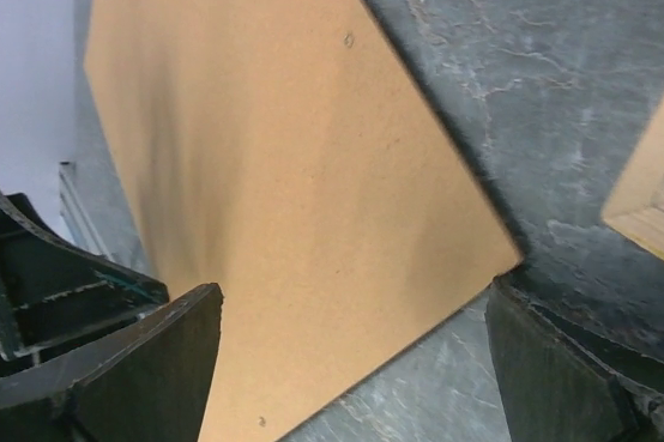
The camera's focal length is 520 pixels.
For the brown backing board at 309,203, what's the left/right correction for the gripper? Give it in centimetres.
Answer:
Left 1.9cm.
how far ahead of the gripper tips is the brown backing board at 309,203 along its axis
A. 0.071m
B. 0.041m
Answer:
A
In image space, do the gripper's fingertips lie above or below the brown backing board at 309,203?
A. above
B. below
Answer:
B
